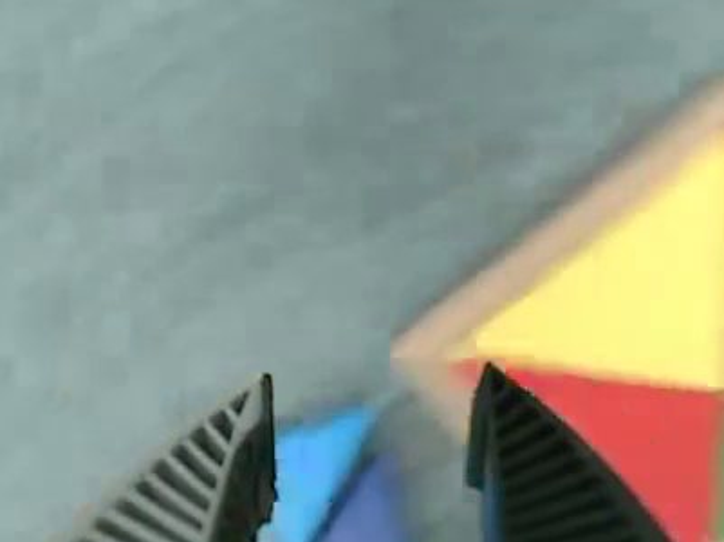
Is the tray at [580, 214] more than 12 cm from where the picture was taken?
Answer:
yes
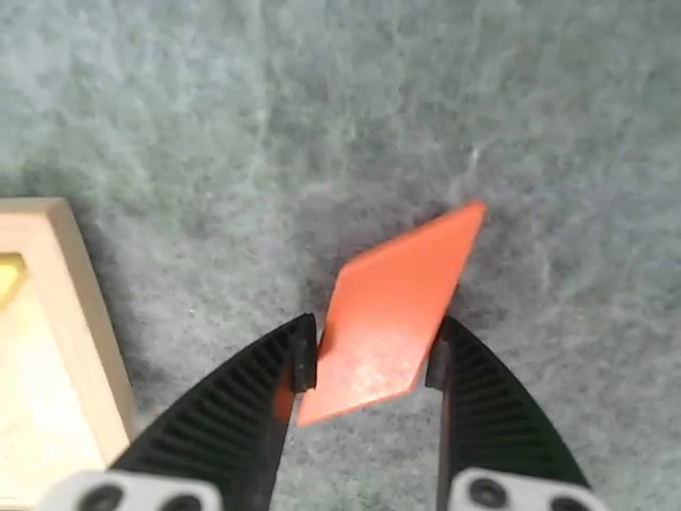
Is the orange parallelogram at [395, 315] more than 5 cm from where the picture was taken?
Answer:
yes
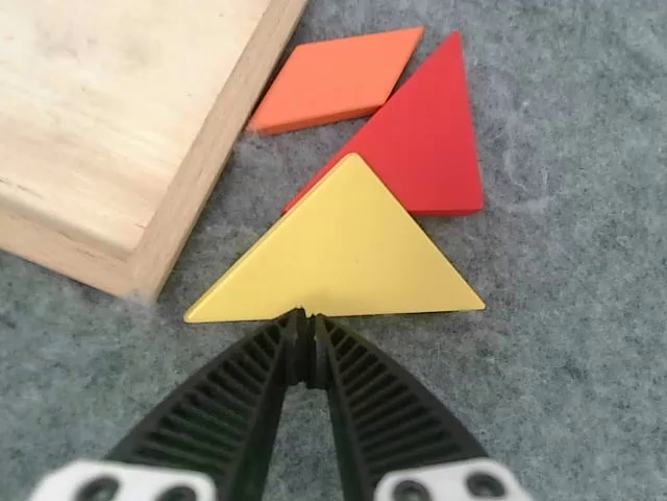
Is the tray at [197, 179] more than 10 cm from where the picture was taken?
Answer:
yes
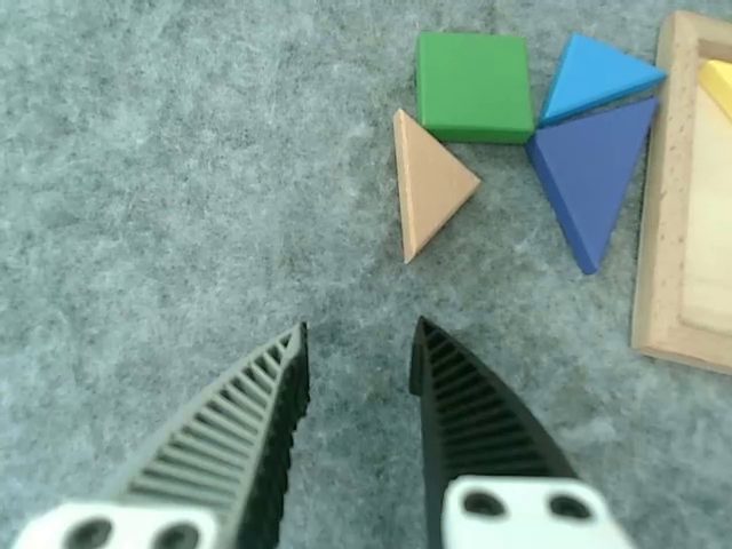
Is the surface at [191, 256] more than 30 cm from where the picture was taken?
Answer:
no
